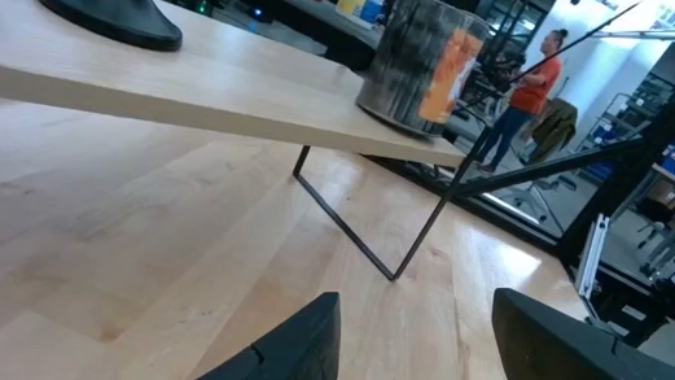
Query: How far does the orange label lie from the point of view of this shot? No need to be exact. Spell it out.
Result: Two hundred seventy-six millimetres.
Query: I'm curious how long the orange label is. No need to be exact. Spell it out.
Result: Sixty millimetres.
